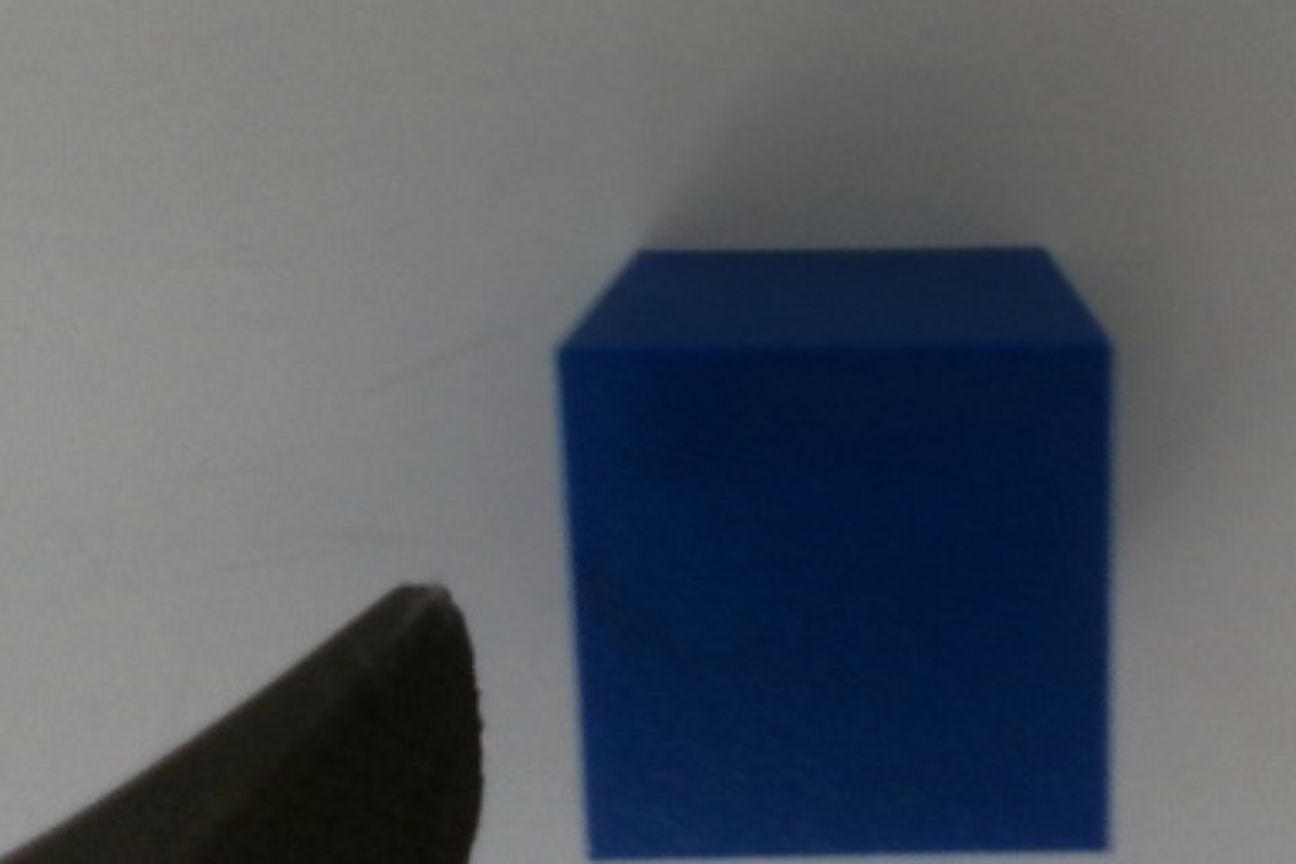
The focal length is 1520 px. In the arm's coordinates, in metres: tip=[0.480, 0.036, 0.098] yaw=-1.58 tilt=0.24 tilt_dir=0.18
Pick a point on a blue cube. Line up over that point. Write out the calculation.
Blue cube: at (835, 406)
Where the gripper would land: (944, 603)
Offset right in the image ≈ -0.010 m
Offset up in the image ≈ 0.018 m
Image right, in the arm's axes = (cos(yaw), sin(yaw)) = (cos(-1.58), sin(-1.58)) = (-0.009, -1.000)
Image up, in the arm's axes = (-sin(yaw), cos(yaw)) = (1.000, -0.009)
Move = offset right · image right + offset up · image up = -0.010 · (-0.009, -1.000) + 0.018 · (1.000, -0.009) = (0.018, 0.010) m
New position = tip + move = (0.480, 0.036) + (0.018, 0.010) = (0.498, 0.046) m
Length of the move = √(0.018² + 0.010²) = 0.021 m
Lined up already (within 0.02 m)? 0.021 ≥ 0.02, so no
